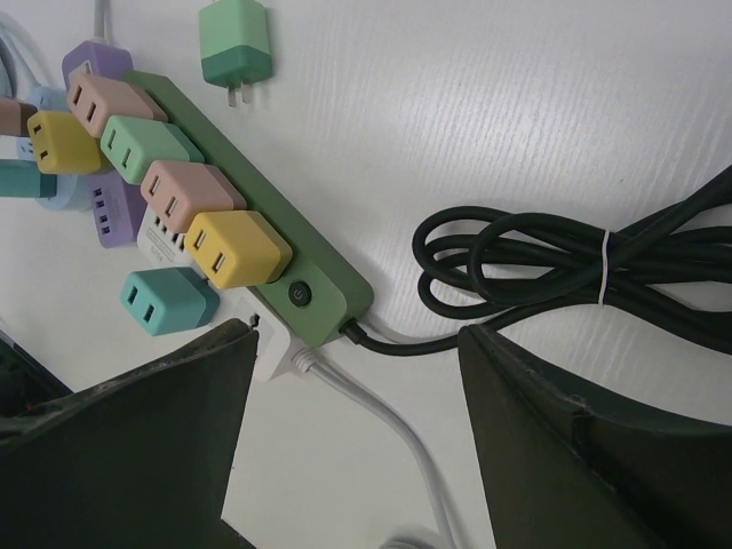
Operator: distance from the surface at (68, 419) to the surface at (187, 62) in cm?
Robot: 33.2 cm
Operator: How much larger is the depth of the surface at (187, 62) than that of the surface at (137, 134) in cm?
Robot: 7.1 cm
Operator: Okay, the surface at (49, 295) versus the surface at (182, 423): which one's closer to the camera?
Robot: the surface at (182, 423)
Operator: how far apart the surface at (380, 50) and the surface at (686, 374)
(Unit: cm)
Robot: 22.5 cm
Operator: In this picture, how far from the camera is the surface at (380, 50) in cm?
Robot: 25.3 cm
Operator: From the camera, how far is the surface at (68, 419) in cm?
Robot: 6.4 cm
